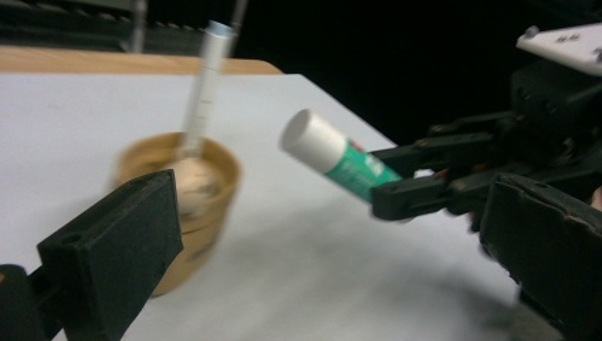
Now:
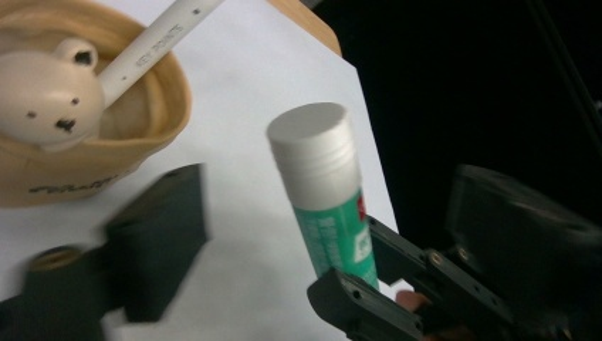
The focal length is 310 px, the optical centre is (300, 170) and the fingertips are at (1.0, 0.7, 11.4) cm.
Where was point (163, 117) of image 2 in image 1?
[222, 175]
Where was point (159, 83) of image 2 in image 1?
[206, 159]
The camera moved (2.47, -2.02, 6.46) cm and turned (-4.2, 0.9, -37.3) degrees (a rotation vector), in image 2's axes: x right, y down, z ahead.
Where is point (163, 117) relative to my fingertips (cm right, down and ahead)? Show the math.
In image 1: (222, 175)
Lens distortion: small
With the camera's turn undone = (222, 175) rotated by (4.2, -0.9, 37.3) degrees = (237, 103)
Shift in x = 237 - 163 = 74 px
Pixels from centre = 237 - 300 = -63 px
Depth = (focal length × move right - pixels from centre × move ahead) / shift = (310 × 2.47 - (-63) × 6.46) / 74 = (765.7 - (-406.98)) / 74 = 1172.68 / 74 = 15.8 cm
Right of the camera = (x - centre x) × depth / focal length = (163 - 300) × 15.8 / 310 = -7.0 cm
Down from the camera = (y - centre y) × depth / focal length = (117 - 170) × 15.8 / 310 = -2.7 cm
Offset = (right, down, depth) - fingertips = (-7.0, -2.7, 15.8) - (1.0, 0.7, 11.4) = (-8.0, -3.4, 4.4) cm
If I closed now, would that point be between the fingertips? no
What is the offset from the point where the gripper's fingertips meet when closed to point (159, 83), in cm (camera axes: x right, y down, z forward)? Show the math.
In image 1: (206, 159)
Lens distortion: small
With the camera's turn undone = (206, 159) rotated by (4.2, -0.9, 37.3) degrees = (233, 80)
Shift in x = 233 - 159 = 74 px
Pixels from centre = 233 - 300 = -67 px
Depth = (focal length × move right - pixels from centre × move ahead) / shift = (310 × 2.47 - (-67) × 6.46) / 74 = (765.7 - (-432.82)) / 74 = 1198.52 / 74 = 16.2 cm
Right of the camera = (x - centre x) × depth / focal length = (159 - 300) × 16.2 / 310 = -7.4 cm
Down from the camera = (y - centre y) × depth / focal length = (83 - 170) × 16.2 / 310 = -4.5 cm
Offset = (right, down, depth) - fingertips = (-7.4, -4.5, 16.2) - (1.0, 0.7, 11.4) = (-8.4, -5.2, 4.8) cm
If I closed now, would that point be between the fingertips? no
